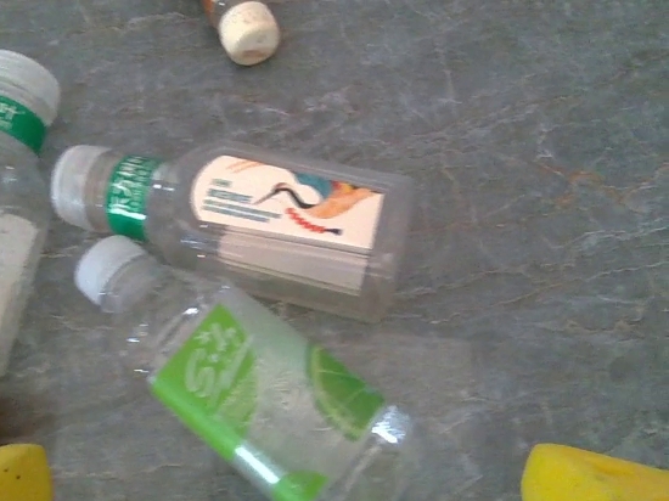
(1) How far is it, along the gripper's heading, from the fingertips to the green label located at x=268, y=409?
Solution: around 64 millimeters
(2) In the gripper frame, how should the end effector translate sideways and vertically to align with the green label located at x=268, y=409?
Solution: 6 millimeters to the left; 39 millimeters down
